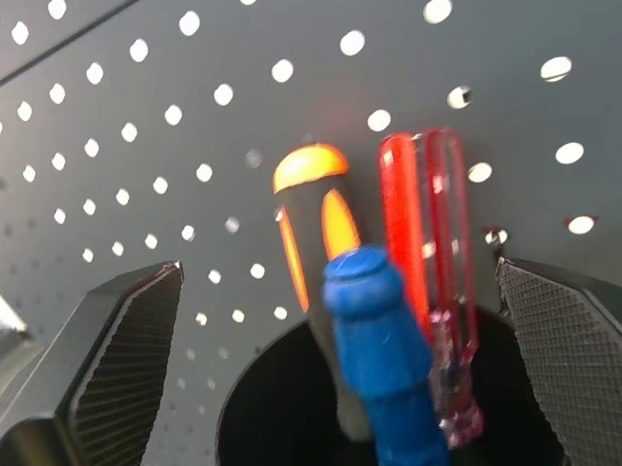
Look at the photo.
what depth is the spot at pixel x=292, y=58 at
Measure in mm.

About 165 millimetres.

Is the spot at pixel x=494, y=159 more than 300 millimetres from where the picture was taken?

no

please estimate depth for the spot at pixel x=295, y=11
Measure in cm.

15.6 centimetres from the camera.

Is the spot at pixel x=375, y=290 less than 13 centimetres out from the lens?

yes

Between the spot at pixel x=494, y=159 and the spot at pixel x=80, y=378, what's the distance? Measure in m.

My estimate is 0.143 metres.

